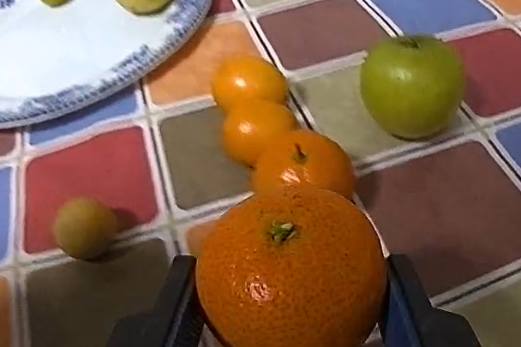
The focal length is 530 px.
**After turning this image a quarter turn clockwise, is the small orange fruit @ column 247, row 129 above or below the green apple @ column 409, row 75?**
above

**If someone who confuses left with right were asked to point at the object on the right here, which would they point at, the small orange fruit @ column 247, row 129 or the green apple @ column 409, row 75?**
the small orange fruit

